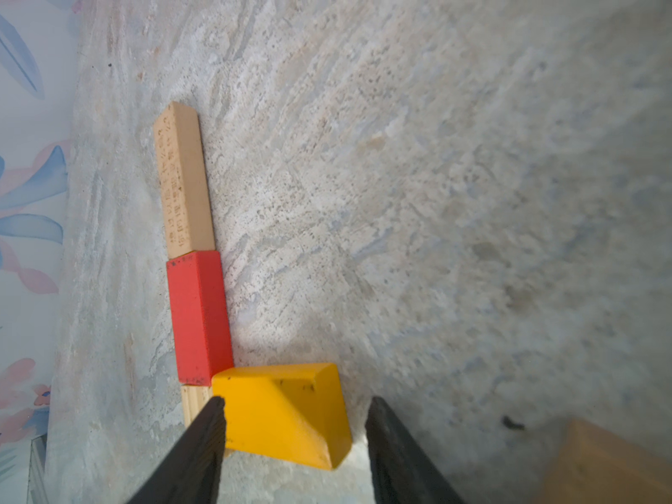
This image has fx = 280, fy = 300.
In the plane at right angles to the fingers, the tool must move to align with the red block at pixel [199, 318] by 5 centimeters to the left and 0 centimeters up.
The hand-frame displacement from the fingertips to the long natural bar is 6 centimeters to the left, 5 centimeters up and 8 centimeters forward.
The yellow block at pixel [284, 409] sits 1 centimeter from the gripper's fingertips.
